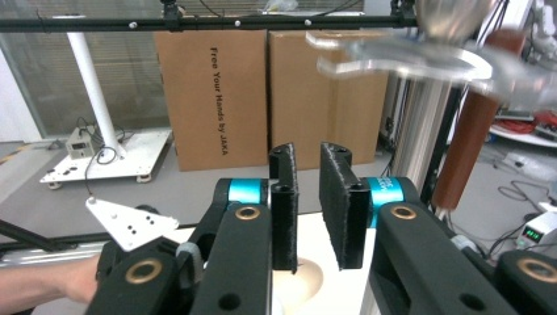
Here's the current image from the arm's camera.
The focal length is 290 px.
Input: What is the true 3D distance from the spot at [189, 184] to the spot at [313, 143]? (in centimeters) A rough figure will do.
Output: 87 centimeters
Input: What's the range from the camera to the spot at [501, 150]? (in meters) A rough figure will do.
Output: 2.29 meters
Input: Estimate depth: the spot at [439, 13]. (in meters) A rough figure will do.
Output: 0.12 meters
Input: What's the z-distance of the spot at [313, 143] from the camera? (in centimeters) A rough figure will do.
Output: 199 centimeters
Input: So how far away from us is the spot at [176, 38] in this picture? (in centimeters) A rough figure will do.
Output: 160 centimeters
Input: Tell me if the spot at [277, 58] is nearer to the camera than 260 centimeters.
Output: yes
